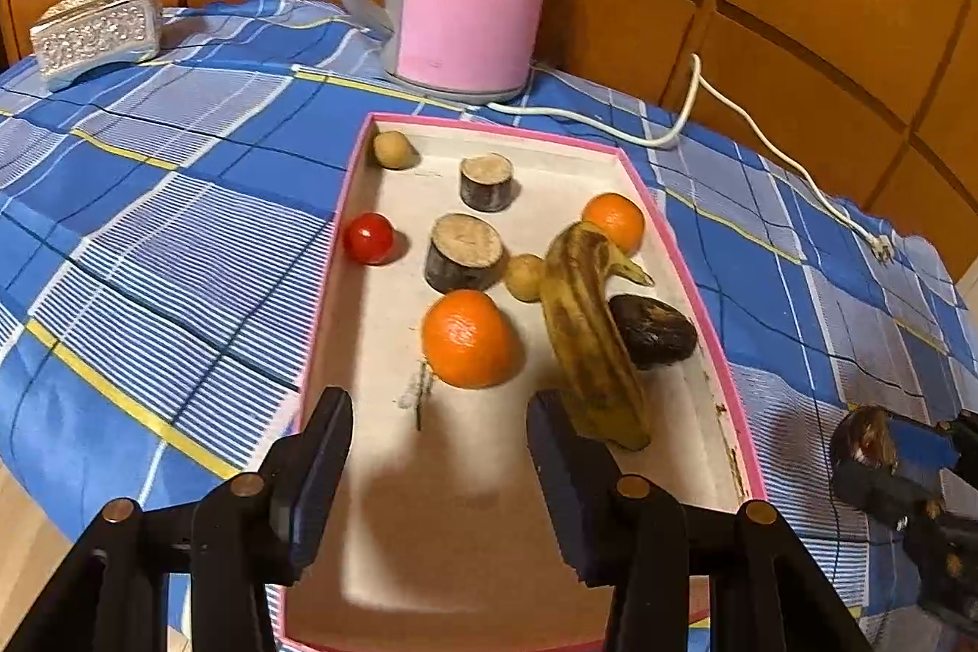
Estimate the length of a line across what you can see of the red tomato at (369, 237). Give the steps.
Actual size ≈ 2.7 cm
Edges: (369, 212), (369, 264)
Size in the image = 264 − 212 = 52 px
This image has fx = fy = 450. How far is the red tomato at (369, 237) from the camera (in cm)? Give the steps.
Depth = focal length × actual size / size in the image = 450 × 2.7 / 52 = 23.4 cm
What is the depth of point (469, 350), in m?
0.17
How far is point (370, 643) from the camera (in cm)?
11.3
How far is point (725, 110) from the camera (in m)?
0.46
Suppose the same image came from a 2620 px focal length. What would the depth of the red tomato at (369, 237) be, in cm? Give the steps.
Depth = focal length × actual size / size in the image = 2620 × 2.7 / 52 = 136.0 cm
